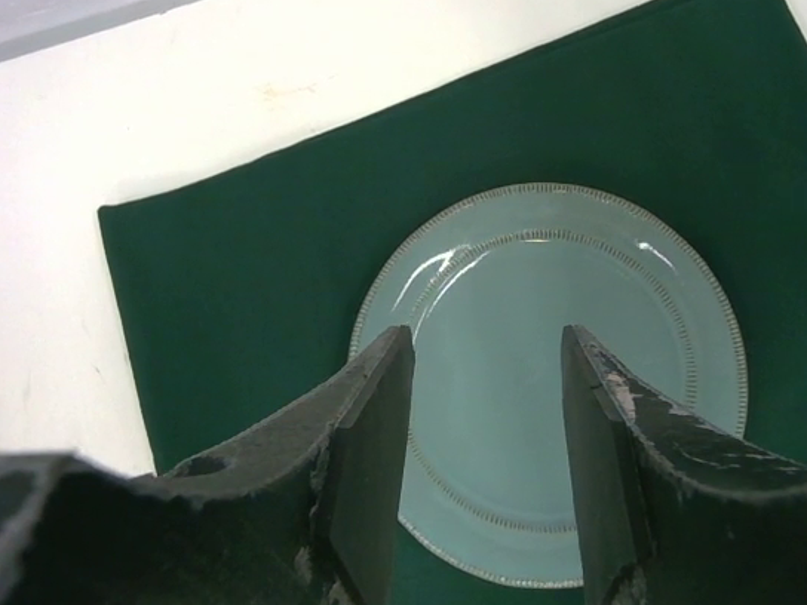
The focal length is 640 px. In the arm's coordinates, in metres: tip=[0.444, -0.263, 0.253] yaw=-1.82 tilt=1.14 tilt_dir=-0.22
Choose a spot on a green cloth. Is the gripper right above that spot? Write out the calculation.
Green cloth: pixel (669, 108)
Going straight down, the gripper lands at: (517, 389)
Error right in the picture: about 0.099 m
Error up in the picture: about 0.172 m
Picture right, in the arm's axes = (cos(yaw), sin(yaw)) = (cos(-1.82), sin(-1.82)) = (-0.247, -0.969)
Picture up, in the arm's axes = (-sin(yaw), cos(yaw)) = (0.969, -0.247)
Move = error right * picture right + error up * picture up = 0.099 * (-0.247, -0.969) + 0.172 * (0.969, -0.247) = (0.142, -0.138) m
Target = tip + move = (0.444, -0.263) + (0.142, -0.138) = (0.586, -0.401) m
Length of the move = sqrt(0.142^2 + (-0.138)^2) = 0.198 m
Lined up (within 0.02 m)? 0.198 >= 0.02, so no
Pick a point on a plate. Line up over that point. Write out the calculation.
Plate: pixel (542, 255)
Going straight down, the gripper lands at: (517, 389)
Error right in the picture: about 0.016 m
Error up in the picture: about 0.077 m
Picture right, in the arm's axes = (cos(yaw), sin(yaw)) = (cos(-1.82), sin(-1.82)) = (-0.247, -0.969)
Picture up, in the arm's axes = (-sin(yaw), cos(yaw)) = (0.969, -0.247)
Move = error right * picture right + error up * picture up = 0.016 * (-0.247, -0.969) + 0.077 * (0.969, -0.247) = (0.071, -0.035) m
Target = tip + move = (0.444, -0.263) + (0.071, -0.035) = (0.515, -0.298) m
Length of the move = sqrt(0.071^2 + (-0.035)^2) = 0.079 m
Lined up before moving (within 0.02 m)? 0.079 >= 0.02, so no
